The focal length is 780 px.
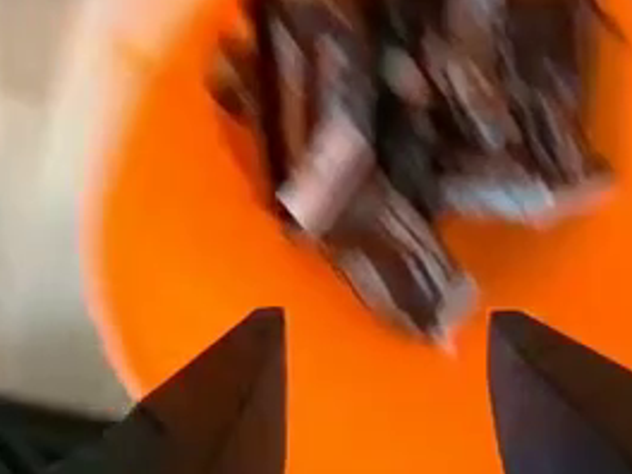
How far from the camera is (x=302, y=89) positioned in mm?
190

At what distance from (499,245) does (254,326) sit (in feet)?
0.47

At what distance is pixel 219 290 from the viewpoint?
175 mm

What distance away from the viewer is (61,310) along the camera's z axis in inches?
10.61

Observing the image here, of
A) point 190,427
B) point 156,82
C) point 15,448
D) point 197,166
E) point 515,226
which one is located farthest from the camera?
point 15,448

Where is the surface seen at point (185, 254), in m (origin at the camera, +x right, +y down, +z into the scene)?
(-0.028, 0.004, 0.165)

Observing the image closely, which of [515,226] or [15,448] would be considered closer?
[515,226]

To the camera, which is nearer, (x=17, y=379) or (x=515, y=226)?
(x=515, y=226)

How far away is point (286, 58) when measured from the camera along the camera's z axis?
7.39 inches

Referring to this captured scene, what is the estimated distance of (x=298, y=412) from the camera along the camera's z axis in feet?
0.59

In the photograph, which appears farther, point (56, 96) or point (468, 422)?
point (56, 96)

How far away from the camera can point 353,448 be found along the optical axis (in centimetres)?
18.3

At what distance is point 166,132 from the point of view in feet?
0.47

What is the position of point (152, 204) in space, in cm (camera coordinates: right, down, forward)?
(-3.1, -0.6, 14.7)

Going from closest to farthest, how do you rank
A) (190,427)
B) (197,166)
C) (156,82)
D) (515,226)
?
1. (190,427)
2. (156,82)
3. (197,166)
4. (515,226)

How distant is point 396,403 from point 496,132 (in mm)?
72

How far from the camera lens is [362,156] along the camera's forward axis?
0.19 metres

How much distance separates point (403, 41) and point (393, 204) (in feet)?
0.13

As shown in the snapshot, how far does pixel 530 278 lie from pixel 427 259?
35mm

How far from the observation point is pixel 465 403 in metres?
0.20

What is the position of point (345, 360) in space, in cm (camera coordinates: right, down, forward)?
(0.8, 3.1, 19.9)

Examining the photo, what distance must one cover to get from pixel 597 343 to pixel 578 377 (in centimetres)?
12.2
